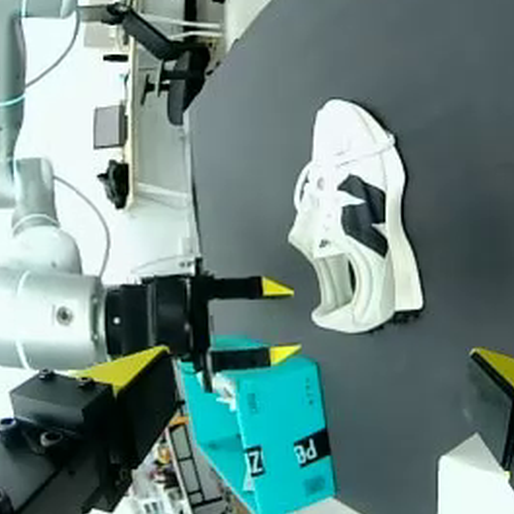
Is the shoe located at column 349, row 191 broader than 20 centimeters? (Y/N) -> N.
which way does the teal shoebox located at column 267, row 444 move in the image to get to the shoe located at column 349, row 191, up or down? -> Up.
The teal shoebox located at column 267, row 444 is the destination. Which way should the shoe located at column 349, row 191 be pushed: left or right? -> Left.
